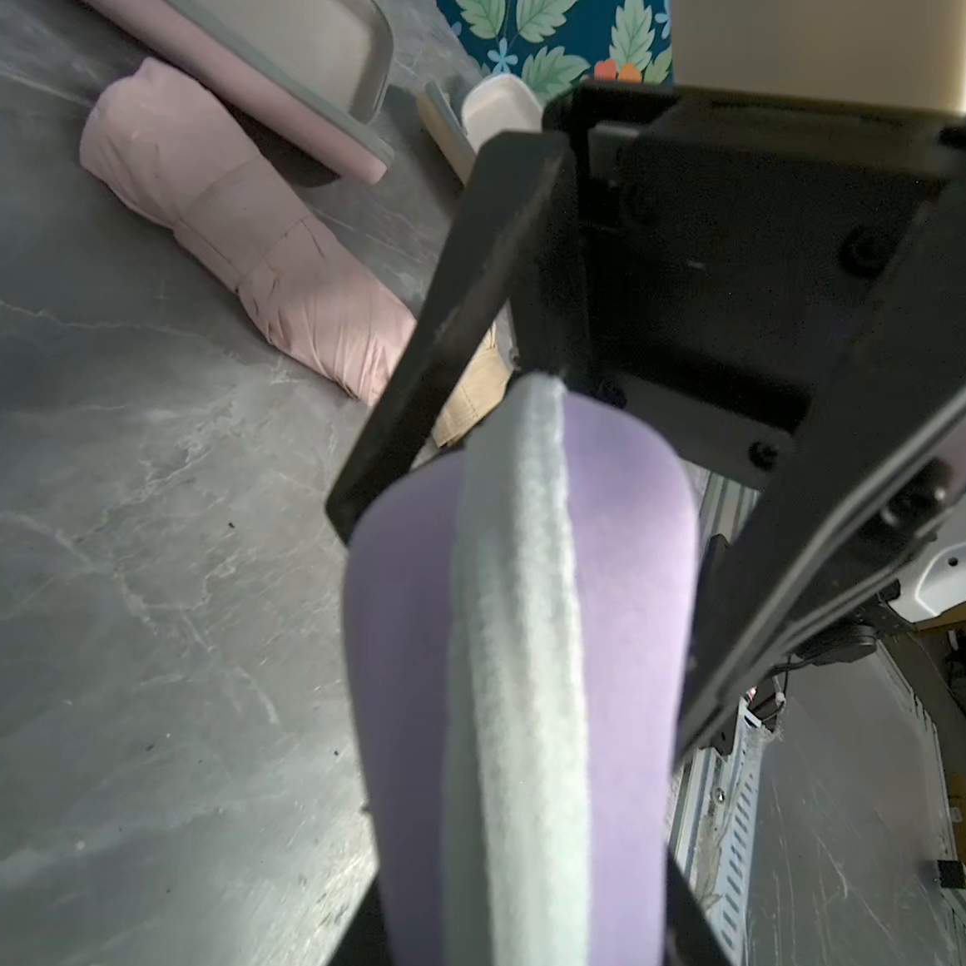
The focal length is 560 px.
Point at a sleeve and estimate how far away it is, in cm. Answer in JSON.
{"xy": [334, 307], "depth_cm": 27.5}
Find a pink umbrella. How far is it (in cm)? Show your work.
Pixel: (252, 234)
Edge pixels: (214, 274), (293, 190)
Size in the image = sqrt((293 - 214)^2 + (274 - 190)^2) = 115 px
Actual size ≈ 5.7 cm
Depth = focal length * actual size / size in the image = 560 * 5.7 / 115 = 27.8 cm
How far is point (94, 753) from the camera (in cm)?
18.6
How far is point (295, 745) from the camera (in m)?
0.23
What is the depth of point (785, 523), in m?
0.08
